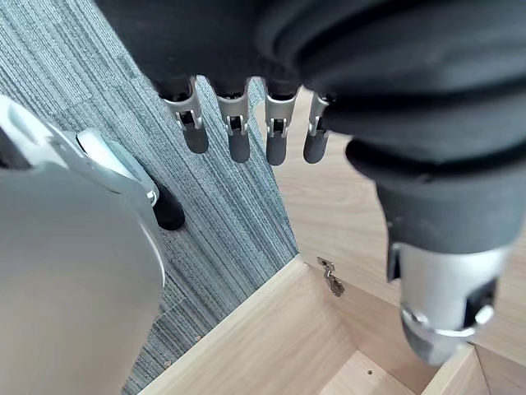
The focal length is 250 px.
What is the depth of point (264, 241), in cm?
70.9
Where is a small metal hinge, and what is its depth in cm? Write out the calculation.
Pixel: (331, 278)
Endpoints: (323, 259), (340, 296)
Size in pixels = √((340 − 323)² + (296 − 259)²) = 41 px
Actual size ≈ 10.5 cm
Depth = focal length × actual size / size in pixels = 250 × 10.5 / 41 = 64.0 cm
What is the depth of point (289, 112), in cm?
14.2
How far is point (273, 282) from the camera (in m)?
0.702
